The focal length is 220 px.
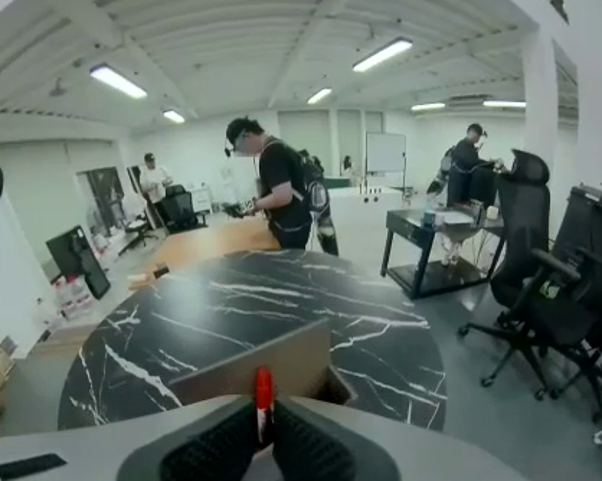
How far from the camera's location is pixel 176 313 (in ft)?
1.540

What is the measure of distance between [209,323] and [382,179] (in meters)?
6.716

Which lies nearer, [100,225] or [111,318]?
[111,318]

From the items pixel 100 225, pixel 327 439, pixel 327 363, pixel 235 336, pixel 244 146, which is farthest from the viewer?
pixel 100 225

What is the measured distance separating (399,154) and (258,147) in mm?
5121

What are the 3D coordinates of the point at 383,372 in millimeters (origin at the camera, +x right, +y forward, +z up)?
(147, 318, -212)

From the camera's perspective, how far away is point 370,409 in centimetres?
25.7

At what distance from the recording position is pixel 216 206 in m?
6.016

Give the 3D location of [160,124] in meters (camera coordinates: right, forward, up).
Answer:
(-3.575, 4.984, 3.317)

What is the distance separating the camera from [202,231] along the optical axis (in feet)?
6.463

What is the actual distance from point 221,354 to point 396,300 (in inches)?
16.34

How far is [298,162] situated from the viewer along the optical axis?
143.9 centimetres

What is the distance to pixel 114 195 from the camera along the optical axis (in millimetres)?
4300

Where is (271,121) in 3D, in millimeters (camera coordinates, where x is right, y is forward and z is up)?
(-723, 5898, 3332)

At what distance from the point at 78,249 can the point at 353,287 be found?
11.380 feet

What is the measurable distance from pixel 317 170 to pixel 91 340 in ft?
4.887

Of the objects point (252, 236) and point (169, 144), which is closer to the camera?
point (252, 236)

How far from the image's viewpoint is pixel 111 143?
163.10 inches

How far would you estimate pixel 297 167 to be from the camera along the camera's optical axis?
1.423m

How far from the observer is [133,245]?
4.279m

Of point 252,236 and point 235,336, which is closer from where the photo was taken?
point 235,336

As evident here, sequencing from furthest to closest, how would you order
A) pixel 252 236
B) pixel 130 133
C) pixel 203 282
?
pixel 130 133 > pixel 252 236 > pixel 203 282

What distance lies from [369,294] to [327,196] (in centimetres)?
112.1
